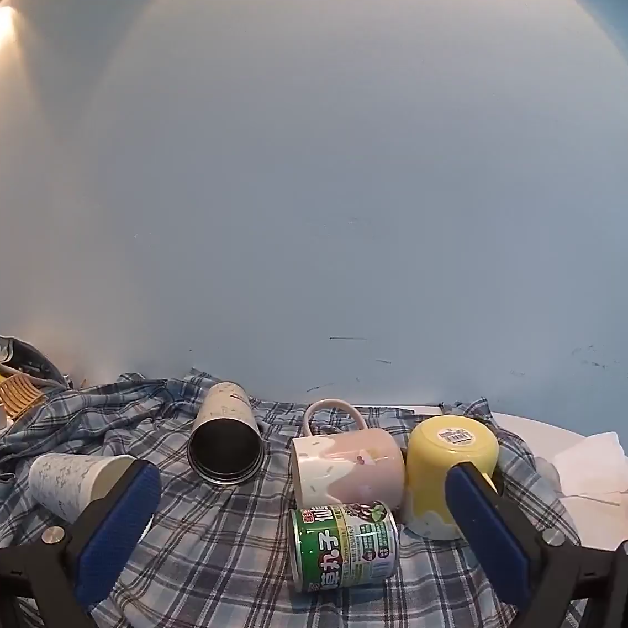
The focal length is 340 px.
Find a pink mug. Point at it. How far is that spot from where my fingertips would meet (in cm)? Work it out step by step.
Where the fingertips would meet: pixel (303, 457), depth ≈ 12.9 cm
Pink mug: pixel (358, 465), depth ≈ 26.9 cm
Forward = object depth - fingertip depth = 26.9 - 12.9 = 14.0 cm
Right of the fingertips ≈ 4.7 cm
Down from the fingertips ≈ 4.7 cm
Straight-line distance = √(forward² + right² + down²) = √(14.0² + 4.7² + 4.7²) = 15.5 cm
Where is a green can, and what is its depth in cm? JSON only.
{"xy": [343, 545], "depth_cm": 20.1}
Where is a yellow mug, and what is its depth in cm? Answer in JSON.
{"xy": [444, 441], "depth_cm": 26.1}
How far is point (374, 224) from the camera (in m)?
0.477
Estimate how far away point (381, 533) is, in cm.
20.8
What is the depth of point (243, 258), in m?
0.519
